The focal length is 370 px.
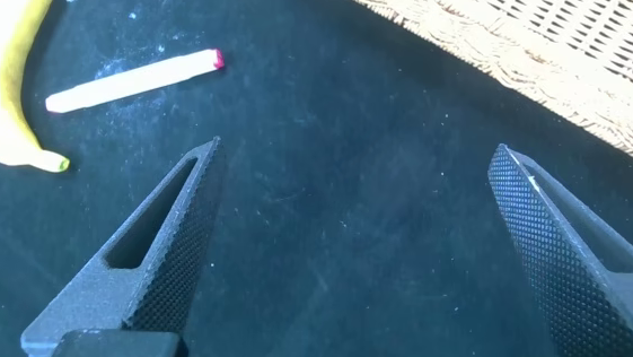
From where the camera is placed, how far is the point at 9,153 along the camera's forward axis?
0.975 feet

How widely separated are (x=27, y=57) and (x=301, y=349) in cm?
33.7

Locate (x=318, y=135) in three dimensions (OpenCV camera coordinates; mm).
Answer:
(2, -32, 268)

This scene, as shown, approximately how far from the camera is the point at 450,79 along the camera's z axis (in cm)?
24.9

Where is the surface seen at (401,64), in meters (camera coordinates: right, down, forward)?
(0.060, -0.080, 0.256)

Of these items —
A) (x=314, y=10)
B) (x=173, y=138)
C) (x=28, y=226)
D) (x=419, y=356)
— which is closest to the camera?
(x=419, y=356)

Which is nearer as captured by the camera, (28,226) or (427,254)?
(427,254)

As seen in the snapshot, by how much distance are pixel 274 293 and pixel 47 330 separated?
20.9 centimetres

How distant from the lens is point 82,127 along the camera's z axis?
0.310m

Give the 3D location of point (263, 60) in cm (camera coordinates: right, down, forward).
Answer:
(-4.0, -8.9, 27.9)

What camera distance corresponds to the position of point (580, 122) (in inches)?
8.87

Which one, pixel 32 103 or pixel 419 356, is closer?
pixel 419 356

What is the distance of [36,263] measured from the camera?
1.031ft

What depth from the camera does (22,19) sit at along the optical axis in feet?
0.993

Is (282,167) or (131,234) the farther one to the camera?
(282,167)

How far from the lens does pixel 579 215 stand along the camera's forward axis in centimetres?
9.4

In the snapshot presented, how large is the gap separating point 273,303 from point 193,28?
0.725 ft

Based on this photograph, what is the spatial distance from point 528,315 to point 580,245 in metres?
0.183

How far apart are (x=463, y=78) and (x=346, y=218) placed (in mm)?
126

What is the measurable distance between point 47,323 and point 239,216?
20.7cm

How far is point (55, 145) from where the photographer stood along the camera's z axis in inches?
12.40

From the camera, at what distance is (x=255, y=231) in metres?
0.276

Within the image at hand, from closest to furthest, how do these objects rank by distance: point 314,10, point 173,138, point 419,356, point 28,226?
point 419,356, point 314,10, point 173,138, point 28,226
